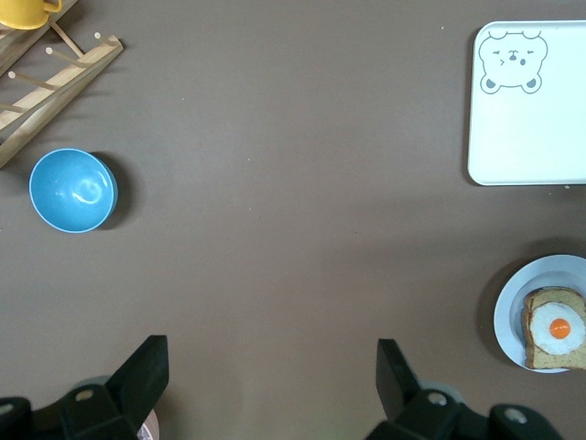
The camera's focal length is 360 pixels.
The straight-line distance between the spot at pixel (141, 292) and the plate at (509, 306) is 65.9 cm.
The camera sees the plate at (509, 306) at a depth of 62.3 cm.
From the look of it, the spot at pixel (113, 362) is 65.9 cm from the camera.
